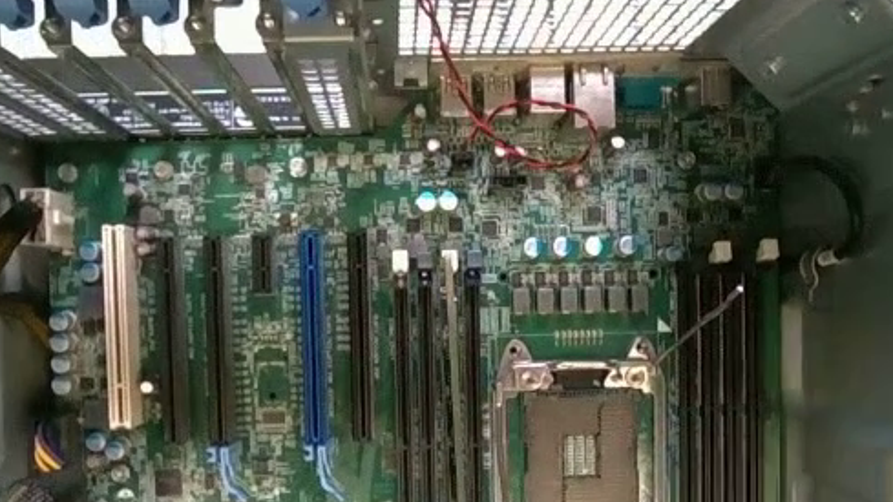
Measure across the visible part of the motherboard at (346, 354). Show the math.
Actual span ≈ 31.9 cm
Opposite edges: (51, 363), (776, 341)
Span in pixels = sqrt((776 - 51)^2 + (363 - 341)^2) = 725 px
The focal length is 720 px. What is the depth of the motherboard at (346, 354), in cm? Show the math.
Depth = focal length * actual span / span in pixels = 720 * 31.9 / 725 = 31.7 cm
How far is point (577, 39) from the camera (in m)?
0.26
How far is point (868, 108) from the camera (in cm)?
25.4
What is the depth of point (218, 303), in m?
0.31
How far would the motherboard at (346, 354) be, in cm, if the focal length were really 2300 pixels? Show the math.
Depth = focal length * actual span / span in pixels = 2300 * 31.9 / 725 = 101.2 cm
